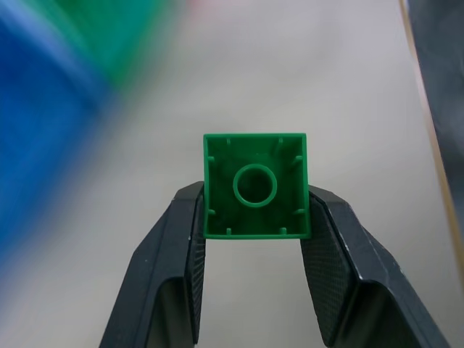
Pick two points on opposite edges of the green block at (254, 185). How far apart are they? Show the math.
Actual size ≈ 2.9 cm
Endpoints: (205, 186), (308, 185)
Apparent size = √((308 - 205)² + (186 - 185)²) = 103 px
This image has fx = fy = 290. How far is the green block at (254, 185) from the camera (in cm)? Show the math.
Distance from the camera = focal length · actual size / apparent size = 290 · 2.9 / 103 = 8.2 cm
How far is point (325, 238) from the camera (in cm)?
6.9
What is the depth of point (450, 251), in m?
0.137
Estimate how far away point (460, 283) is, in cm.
12.7
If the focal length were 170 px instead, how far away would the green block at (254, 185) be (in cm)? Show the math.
Distance from the camera = focal length · actual size / apparent size = 170 · 2.9 / 103 = 4.8 cm
